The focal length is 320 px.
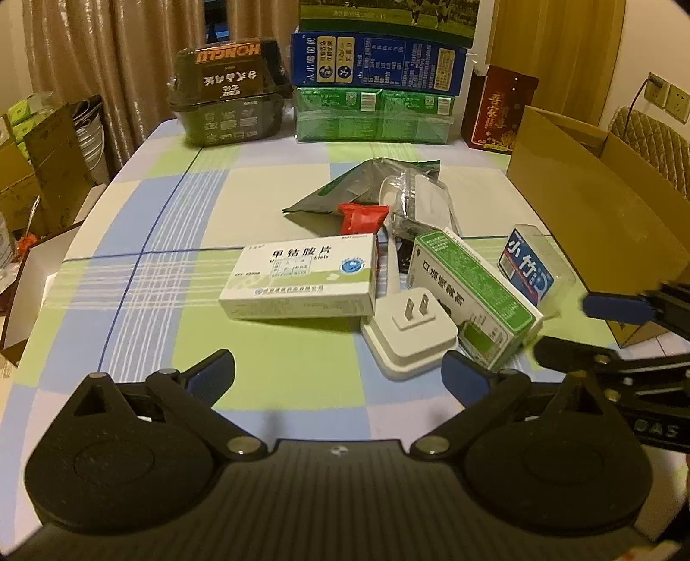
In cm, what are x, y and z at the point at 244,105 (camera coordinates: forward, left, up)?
(42.1, 14.2, 25.5)

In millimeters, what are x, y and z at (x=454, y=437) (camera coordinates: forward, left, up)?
(62, -26, -36)

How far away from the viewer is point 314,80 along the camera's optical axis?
0.425 m

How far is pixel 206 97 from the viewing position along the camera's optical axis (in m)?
0.393

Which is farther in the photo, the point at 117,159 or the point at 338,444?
the point at 117,159

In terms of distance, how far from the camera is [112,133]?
96.0cm

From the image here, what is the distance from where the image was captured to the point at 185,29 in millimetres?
845

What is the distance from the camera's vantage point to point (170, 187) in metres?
0.384

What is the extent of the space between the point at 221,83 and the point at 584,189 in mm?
498

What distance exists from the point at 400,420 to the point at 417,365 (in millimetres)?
40

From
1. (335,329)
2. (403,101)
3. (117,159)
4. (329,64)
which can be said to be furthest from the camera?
(117,159)

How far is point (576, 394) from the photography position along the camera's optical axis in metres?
0.070

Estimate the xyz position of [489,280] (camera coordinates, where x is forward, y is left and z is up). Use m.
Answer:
(0.221, -0.112, -0.004)

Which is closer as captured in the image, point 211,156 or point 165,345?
point 165,345

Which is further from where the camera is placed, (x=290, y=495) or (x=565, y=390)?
(x=565, y=390)

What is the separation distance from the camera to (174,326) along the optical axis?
0.786ft

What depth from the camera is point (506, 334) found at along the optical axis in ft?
0.631

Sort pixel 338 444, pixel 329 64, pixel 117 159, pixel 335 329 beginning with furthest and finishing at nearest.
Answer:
pixel 117 159
pixel 329 64
pixel 335 329
pixel 338 444

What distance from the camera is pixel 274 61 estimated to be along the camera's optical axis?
39.8 centimetres

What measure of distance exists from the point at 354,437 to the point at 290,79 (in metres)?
0.468

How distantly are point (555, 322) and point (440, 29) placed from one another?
446 millimetres

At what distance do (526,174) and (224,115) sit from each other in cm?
46.0

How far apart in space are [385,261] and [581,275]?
0.238m
